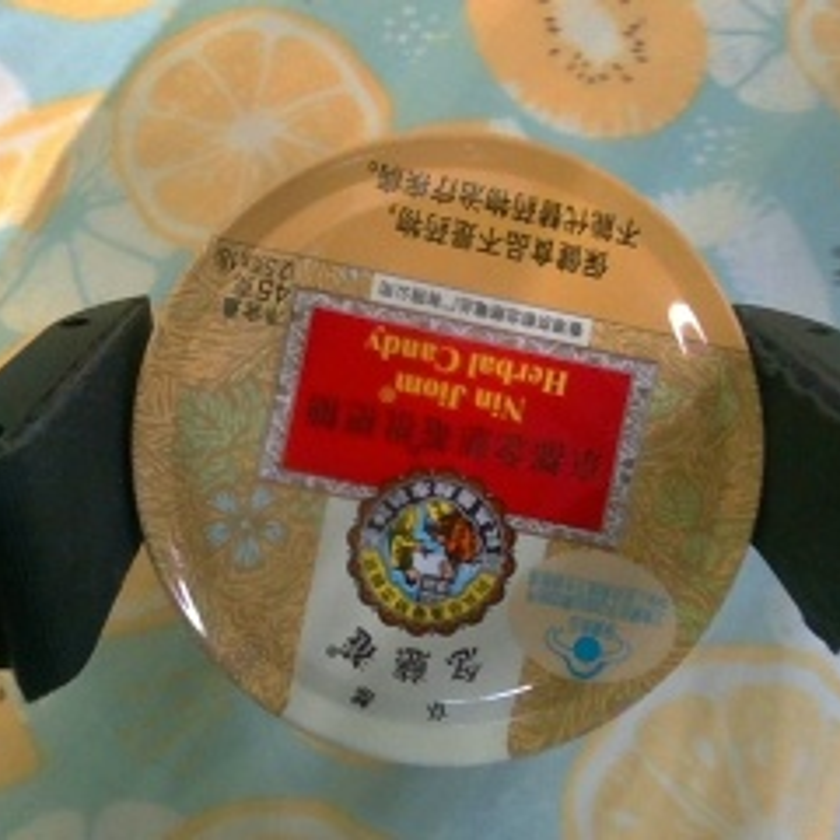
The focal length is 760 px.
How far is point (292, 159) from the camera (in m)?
0.14
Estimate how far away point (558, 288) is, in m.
0.08
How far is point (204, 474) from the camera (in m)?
0.07
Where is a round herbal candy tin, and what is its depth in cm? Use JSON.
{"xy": [449, 418], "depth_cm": 7.5}
